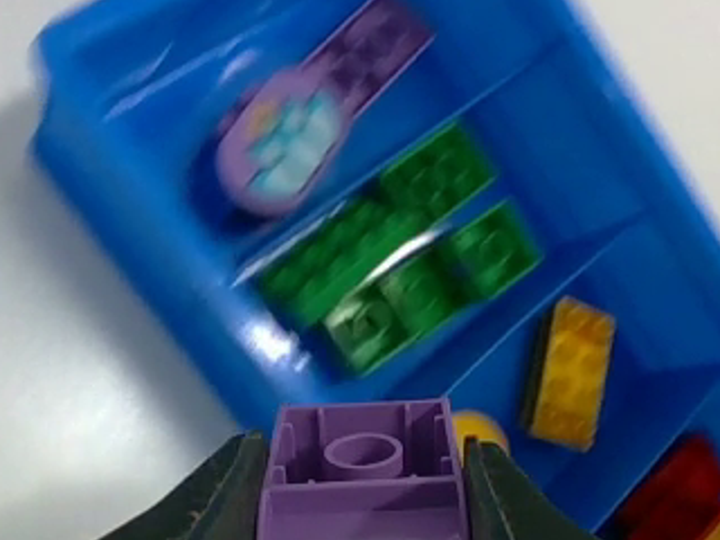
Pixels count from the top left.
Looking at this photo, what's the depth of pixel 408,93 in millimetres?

roughly 414 mm

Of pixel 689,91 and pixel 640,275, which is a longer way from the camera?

pixel 689,91

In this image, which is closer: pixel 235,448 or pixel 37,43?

pixel 235,448

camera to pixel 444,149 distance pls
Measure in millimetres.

roughly 395 mm

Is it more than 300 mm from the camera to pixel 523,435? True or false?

true

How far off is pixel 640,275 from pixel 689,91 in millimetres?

roughly 155 mm

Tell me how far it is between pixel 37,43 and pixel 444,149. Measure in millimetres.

roughly 182 mm

